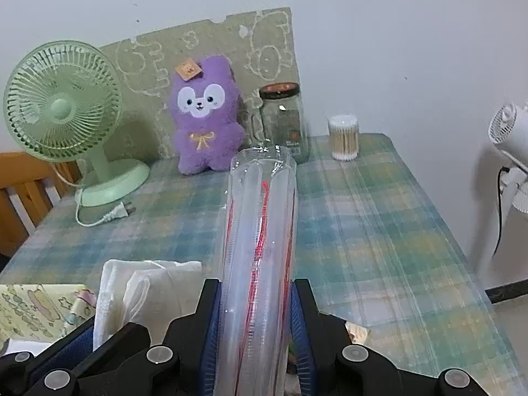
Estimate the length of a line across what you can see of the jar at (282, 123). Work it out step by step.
True size ≈ 7.4 cm
Endpoints: (263, 127), (304, 120)
Size in pixels = √((304 − 263)² + (127 − 120)²) = 42 px
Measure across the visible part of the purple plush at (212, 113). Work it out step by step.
True size ≈ 12.0 cm
Endpoints: (173, 119), (236, 110)
Size in pixels = √((236 − 173)² + (119 − 110)²) = 64 px
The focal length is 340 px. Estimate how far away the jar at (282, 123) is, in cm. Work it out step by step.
Depth = focal length × true size / size in pixels = 340 × 7.4 / 42 = 59.9 cm
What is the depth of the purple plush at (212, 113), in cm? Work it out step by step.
Depth = focal length × true size / size in pixels = 340 × 12.0 / 64 = 63.8 cm
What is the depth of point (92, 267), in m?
0.448
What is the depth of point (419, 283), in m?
0.329
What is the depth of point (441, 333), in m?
0.270
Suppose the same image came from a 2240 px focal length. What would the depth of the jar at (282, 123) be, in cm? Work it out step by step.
Depth = focal length × true size / size in pixels = 2240 × 7.4 / 42 = 394.7 cm
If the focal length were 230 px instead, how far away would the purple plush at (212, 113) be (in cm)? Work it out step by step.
Depth = focal length × true size / size in pixels = 230 × 12.0 / 64 = 43.1 cm
